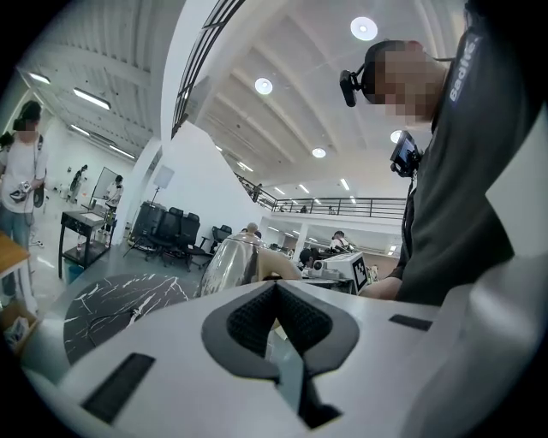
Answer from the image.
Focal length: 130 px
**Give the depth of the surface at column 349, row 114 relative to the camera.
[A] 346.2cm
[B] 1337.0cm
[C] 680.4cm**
[A]

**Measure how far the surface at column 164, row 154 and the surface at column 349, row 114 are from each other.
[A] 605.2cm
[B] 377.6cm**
[A]

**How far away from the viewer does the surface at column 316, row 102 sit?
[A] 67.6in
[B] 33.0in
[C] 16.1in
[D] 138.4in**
[D]

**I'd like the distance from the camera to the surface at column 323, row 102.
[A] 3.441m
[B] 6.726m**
[A]

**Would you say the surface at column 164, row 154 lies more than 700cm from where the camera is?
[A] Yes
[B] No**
[B]

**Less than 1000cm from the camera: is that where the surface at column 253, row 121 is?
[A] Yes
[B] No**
[A]

